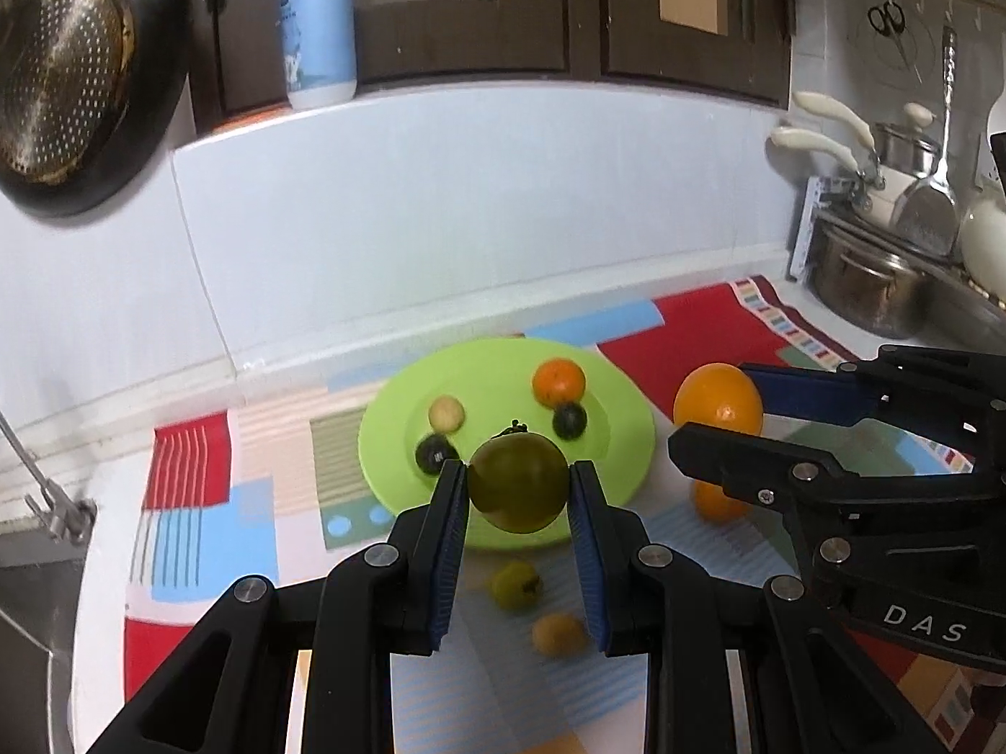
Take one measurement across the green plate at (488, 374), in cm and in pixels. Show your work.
Physical size ≈ 22.2 cm
Edge pixels: (360, 429), (652, 418)
Size in the image = √((652 − 360)² + (429 − 418)²) = 292 px
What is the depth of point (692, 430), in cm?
12.4
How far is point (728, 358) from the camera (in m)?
0.412
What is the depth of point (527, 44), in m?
0.354
